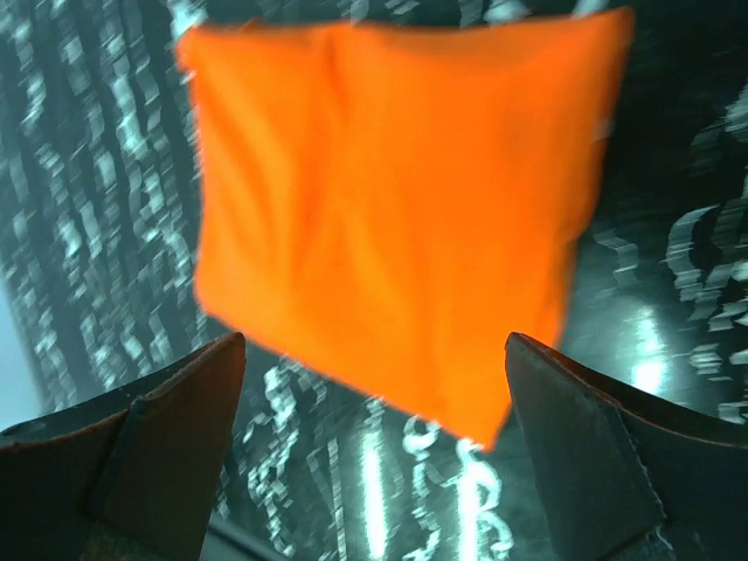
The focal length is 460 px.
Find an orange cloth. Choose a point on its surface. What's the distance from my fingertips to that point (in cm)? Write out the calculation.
Where the fingertips would meet: pixel (373, 345), depth ≈ 14.9 cm
Orange cloth: pixel (401, 178), depth ≈ 23.7 cm
Ahead = object depth - fingertip depth = 23.7 - 14.9 = 8.8 cm
Right of the fingertips ≈ 1.4 cm
Down from the fingertips ≈ -7.5 cm
Straight-line distance = sqrt(ahead^2 + right^2 + down^2) = sqrt(8.8^2 + 1.4^2 + (-7.5)^2) = 11.6 cm
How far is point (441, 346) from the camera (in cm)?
25.3
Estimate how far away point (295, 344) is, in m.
0.31
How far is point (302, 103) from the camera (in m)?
0.25
